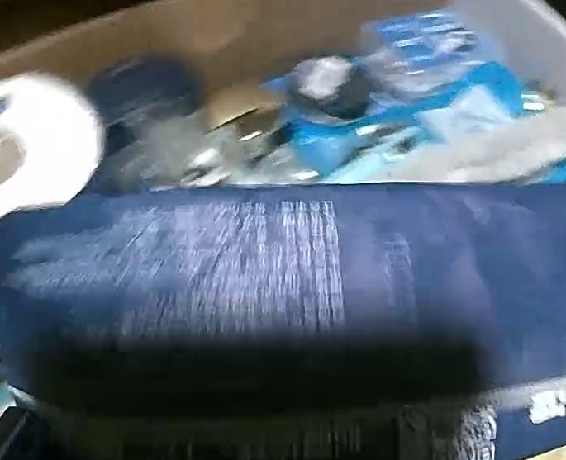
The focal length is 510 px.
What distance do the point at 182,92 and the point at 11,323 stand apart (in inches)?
7.02

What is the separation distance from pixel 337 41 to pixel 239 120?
3.80 inches

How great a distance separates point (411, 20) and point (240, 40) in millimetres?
126

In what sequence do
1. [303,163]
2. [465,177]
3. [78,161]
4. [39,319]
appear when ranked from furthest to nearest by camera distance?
[303,163] → [465,177] → [78,161] → [39,319]

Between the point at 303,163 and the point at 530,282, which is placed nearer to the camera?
the point at 530,282

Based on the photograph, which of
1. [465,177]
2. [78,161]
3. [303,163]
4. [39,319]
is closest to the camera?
[39,319]

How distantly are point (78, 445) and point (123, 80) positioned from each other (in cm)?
20.0

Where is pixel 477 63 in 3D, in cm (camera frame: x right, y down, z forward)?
(13.2, -11.3, 31.2)

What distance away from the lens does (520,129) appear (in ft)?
0.82

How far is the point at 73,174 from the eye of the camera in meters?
0.18

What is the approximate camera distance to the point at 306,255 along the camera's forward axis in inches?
3.78

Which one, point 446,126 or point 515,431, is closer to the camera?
point 515,431

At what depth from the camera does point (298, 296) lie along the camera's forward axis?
9.4cm

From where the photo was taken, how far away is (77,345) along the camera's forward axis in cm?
8.9

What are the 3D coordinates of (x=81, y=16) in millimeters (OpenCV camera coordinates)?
(-304, -339, 697)

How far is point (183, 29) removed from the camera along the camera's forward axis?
0.850 ft

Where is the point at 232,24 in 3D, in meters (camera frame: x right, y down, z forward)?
(-0.027, -0.118, 0.274)

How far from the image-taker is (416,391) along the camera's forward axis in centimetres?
9.3

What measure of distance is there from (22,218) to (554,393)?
11.8 centimetres

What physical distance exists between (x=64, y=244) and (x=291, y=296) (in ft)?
0.15

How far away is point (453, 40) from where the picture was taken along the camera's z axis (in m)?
0.32

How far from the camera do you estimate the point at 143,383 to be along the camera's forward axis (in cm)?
8.9

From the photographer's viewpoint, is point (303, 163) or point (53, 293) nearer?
point (53, 293)
